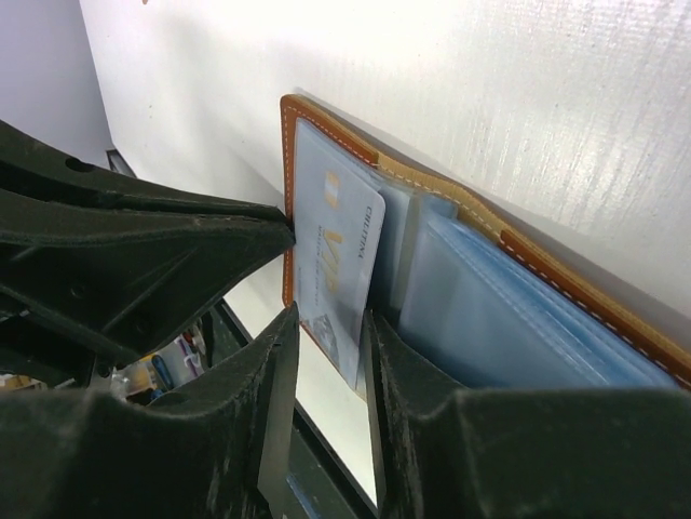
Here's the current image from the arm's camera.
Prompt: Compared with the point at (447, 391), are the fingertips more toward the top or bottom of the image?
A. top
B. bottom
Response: A. top

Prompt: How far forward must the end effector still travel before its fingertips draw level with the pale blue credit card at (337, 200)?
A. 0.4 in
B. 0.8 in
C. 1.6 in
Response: B. 0.8 in

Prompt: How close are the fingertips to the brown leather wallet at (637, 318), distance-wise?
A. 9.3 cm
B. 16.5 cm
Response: A. 9.3 cm

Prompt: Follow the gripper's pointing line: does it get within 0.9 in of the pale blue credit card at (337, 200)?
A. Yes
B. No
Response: B. No

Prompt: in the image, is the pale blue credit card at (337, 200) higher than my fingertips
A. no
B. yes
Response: B. yes

